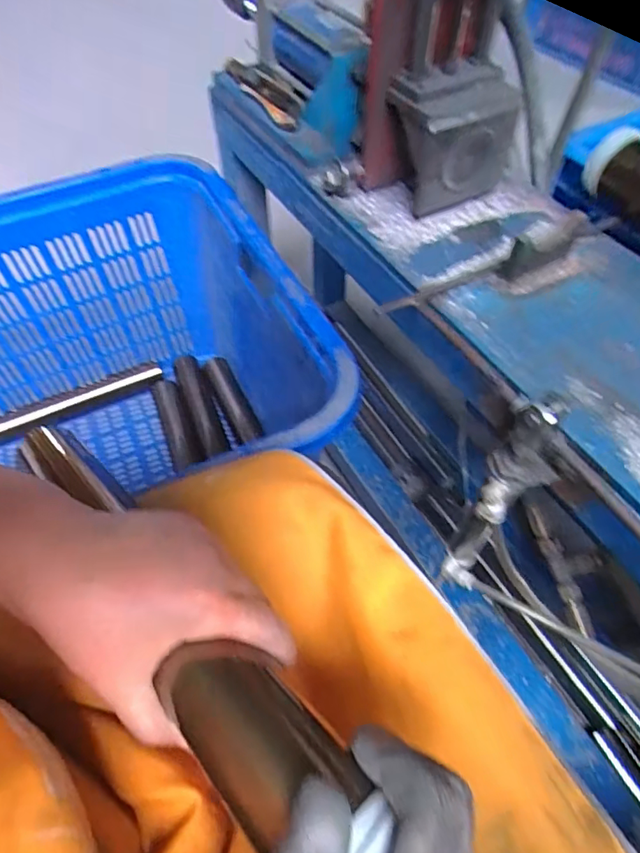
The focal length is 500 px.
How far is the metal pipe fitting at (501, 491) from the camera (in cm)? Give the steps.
Endpoints: (560, 401), (438, 584)
Actual size ~ 17.9 cm
Size in the image = sqrt((560 - 438)**2 + (584 - 401)**2) = 220 px
Distance = focal length * actual size / size in the image = 500 * 17.9 / 220 = 40.7 cm
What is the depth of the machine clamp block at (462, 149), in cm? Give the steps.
Endpoints: (433, 68), (433, 214)
Actual size ~ 13.5 cm
Size in the image = 214 - 68 = 146 px
Distance = focal length * actual size / size in the image = 500 * 13.5 / 146 = 46.2 cm
